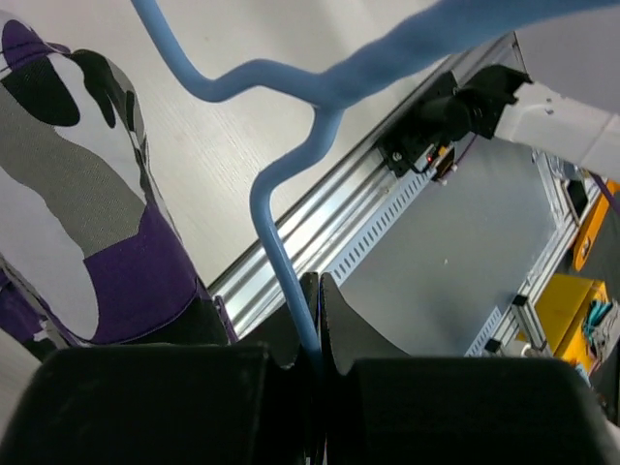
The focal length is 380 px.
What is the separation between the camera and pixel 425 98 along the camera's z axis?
57.6 cm

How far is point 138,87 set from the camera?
36.3cm

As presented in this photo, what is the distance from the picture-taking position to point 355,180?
53.0 centimetres

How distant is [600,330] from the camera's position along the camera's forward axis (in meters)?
2.10

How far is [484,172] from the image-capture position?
70.4cm

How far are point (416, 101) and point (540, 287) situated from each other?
1.896ft

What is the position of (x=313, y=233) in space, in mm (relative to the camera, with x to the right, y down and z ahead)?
(-2, 1, 499)

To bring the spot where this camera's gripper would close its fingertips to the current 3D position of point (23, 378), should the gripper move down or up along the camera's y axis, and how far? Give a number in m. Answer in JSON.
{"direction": "down", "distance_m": 0.111}

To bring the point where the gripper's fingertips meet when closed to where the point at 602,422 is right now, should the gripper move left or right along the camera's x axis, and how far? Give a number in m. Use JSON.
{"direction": "right", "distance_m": 0.023}

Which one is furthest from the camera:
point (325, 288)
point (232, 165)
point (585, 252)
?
point (585, 252)

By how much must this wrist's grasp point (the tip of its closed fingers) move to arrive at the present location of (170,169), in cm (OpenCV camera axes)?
(-15.0, -8.5, 24.0)

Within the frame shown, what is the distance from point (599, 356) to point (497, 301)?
195.8 centimetres

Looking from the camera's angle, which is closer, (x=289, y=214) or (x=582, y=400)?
(x=582, y=400)

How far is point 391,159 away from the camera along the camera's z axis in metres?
0.55

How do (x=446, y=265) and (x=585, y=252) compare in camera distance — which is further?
(x=585, y=252)

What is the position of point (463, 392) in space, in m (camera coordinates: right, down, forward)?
(0.013, 0.013, 0.032)

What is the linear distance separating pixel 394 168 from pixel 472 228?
23.8cm

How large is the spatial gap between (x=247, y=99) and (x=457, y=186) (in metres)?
0.41

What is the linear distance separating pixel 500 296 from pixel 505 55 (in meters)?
0.47

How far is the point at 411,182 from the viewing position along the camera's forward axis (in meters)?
0.59

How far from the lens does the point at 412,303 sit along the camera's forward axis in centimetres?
62.7

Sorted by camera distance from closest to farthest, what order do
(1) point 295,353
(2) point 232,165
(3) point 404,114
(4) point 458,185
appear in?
(1) point 295,353, (2) point 232,165, (3) point 404,114, (4) point 458,185

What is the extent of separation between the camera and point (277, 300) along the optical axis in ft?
1.56

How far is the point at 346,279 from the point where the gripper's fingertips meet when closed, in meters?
0.40

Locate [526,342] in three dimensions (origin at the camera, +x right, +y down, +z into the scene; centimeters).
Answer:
(47.2, 24.4, 83.7)

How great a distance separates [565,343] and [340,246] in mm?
2116

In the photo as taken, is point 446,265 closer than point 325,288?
No
